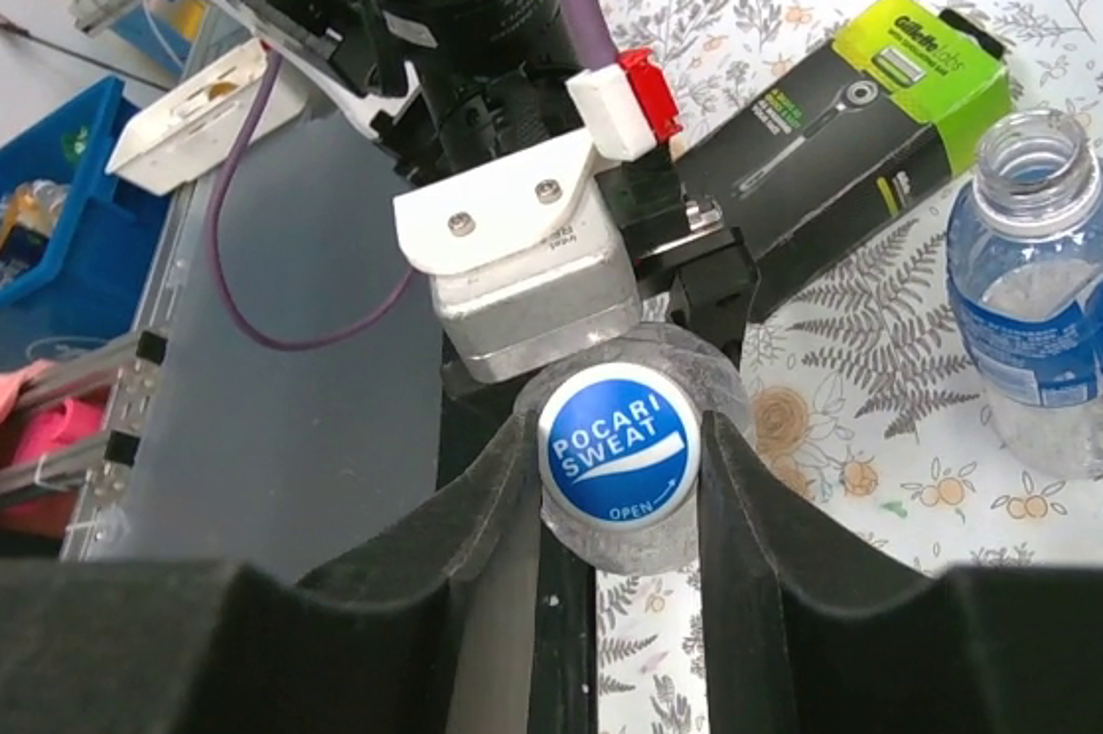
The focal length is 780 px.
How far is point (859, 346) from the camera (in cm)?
42.0
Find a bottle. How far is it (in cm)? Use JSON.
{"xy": [1058, 261], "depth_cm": 21.3}
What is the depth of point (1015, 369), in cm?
25.2
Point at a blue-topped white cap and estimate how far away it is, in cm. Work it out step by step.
Position in the image: (620, 435)
Opposite edges: (619, 364), (619, 529)
Span in pixels = 529 − 364 = 165 px
Physical span ≈ 2.8 cm
Depth = focal length × physical span ÷ span in pixels = 780 × 2.8 ÷ 165 = 13.2 cm
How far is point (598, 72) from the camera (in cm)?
15.4
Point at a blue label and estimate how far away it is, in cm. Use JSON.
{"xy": [1094, 350], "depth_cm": 23.6}
